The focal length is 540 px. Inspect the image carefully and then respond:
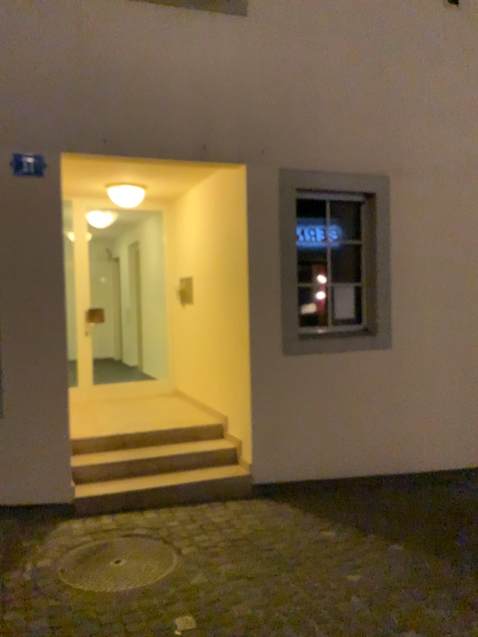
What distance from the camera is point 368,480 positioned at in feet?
15.6

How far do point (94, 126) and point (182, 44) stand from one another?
3.14 feet

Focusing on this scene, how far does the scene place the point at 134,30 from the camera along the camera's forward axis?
4.00 metres

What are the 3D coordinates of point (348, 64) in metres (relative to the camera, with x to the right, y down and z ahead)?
(0.95, -2.13, 4.63)

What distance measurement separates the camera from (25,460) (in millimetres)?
3805

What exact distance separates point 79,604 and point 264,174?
324 centimetres

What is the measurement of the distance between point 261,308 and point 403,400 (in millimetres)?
1662

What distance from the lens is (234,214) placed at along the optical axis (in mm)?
4363

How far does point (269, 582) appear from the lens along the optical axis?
2879 mm

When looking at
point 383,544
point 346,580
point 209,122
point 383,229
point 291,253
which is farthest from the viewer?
point 383,229

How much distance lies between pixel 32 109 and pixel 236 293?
2.01 metres

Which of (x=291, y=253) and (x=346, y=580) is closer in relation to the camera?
(x=346, y=580)

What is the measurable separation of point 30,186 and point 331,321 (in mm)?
2708

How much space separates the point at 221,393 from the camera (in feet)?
15.6

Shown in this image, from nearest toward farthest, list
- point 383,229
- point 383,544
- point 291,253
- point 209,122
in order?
1. point 383,544
2. point 209,122
3. point 291,253
4. point 383,229

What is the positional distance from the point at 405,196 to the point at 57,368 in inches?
131

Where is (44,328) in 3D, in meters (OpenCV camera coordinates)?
(-1.37, 0.12, 3.81)

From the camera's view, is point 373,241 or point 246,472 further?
point 373,241

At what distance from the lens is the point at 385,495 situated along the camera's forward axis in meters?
4.40

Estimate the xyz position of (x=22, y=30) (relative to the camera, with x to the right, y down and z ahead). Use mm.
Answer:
(-1498, -1959, 3738)

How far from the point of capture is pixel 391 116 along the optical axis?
4.77m

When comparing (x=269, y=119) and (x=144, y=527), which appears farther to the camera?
(x=269, y=119)

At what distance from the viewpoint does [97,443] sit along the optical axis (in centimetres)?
439
